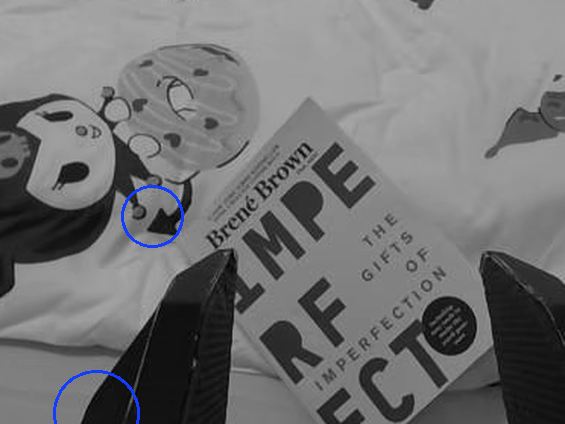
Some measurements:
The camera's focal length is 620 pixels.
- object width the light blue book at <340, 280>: 13.5 cm
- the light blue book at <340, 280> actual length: 19.1 cm
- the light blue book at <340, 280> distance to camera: 39.7 cm
